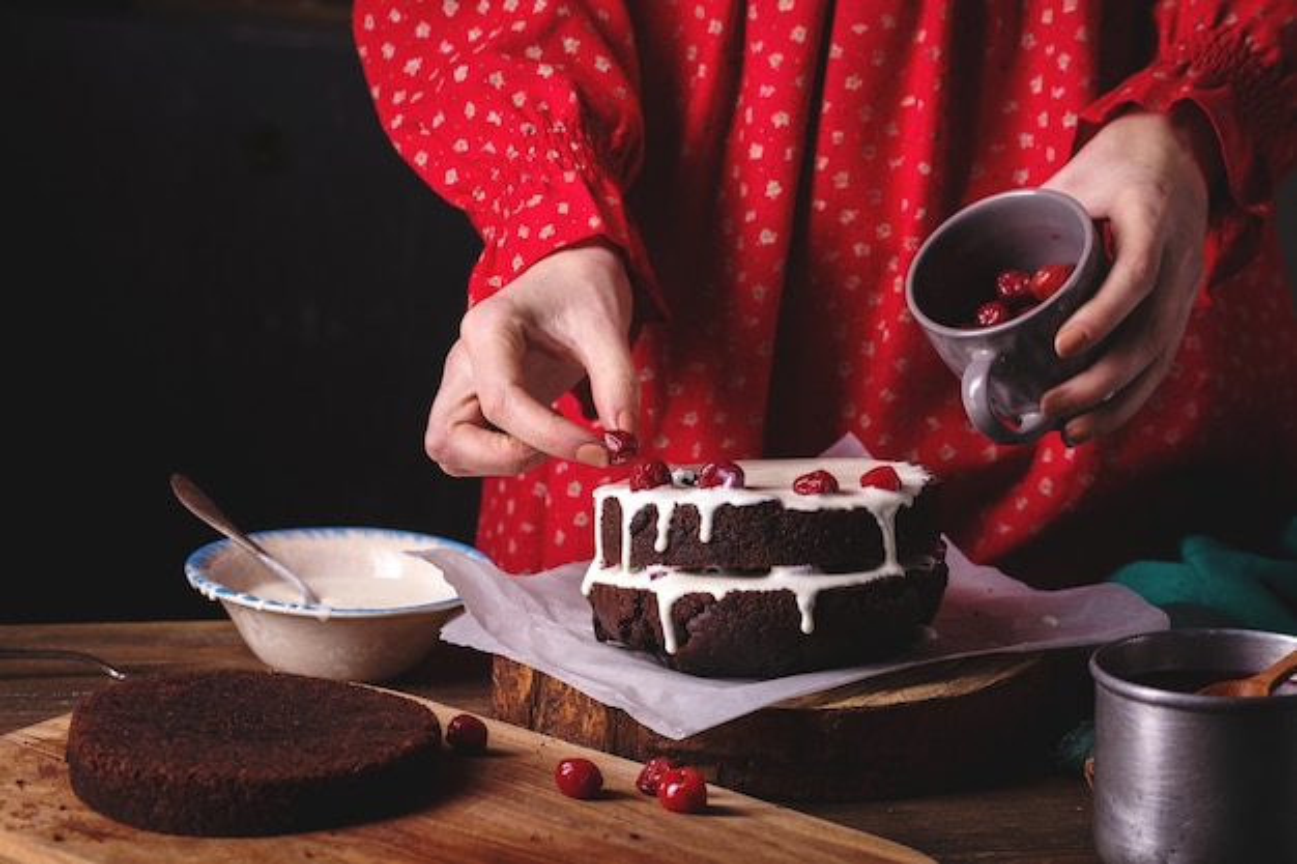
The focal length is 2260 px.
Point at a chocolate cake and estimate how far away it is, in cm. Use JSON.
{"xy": [249, 753], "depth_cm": 91.7}
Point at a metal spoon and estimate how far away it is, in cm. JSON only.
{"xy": [235, 533], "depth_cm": 117.9}
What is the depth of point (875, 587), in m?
1.037
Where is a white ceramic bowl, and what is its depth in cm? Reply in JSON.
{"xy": [349, 593], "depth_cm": 117.8}
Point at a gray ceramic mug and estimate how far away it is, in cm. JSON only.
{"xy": [1016, 340], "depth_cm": 100.3}
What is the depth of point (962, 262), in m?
1.065
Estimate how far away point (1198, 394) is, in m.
1.235
